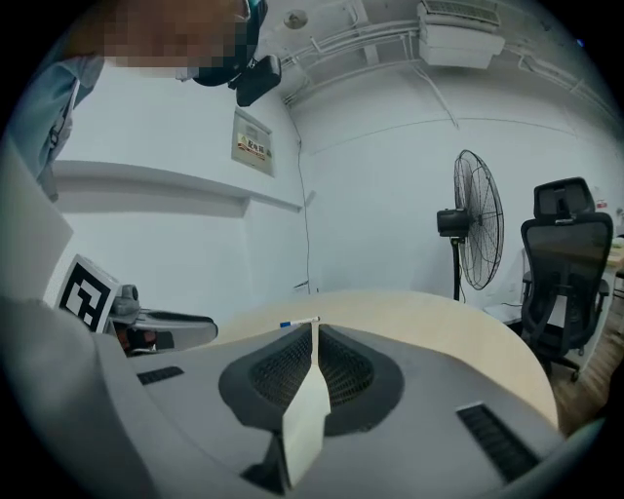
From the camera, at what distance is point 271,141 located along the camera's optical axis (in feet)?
4.152

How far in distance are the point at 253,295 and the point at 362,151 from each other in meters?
1.750

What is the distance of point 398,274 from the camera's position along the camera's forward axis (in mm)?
1333

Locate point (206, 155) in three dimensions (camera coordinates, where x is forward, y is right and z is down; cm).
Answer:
(66.6, -64.9, -53.9)

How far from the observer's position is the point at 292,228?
4.825 feet

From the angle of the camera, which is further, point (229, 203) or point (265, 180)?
point (265, 180)

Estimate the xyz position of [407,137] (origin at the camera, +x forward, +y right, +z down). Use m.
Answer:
(1.168, 0.943, -1.124)

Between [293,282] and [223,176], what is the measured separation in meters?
1.066

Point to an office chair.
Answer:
(566, 263)

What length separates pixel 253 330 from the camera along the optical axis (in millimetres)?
488

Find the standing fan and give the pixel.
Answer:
(477,219)

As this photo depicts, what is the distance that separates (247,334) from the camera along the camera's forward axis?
0.460 m

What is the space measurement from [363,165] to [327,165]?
1.357 ft

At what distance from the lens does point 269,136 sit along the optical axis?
1256 mm

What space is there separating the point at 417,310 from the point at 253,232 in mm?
1086

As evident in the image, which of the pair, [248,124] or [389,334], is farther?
[248,124]

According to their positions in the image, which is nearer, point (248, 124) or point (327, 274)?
point (248, 124)

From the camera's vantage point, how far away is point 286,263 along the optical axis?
4.378 feet

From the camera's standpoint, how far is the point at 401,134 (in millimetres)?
1189
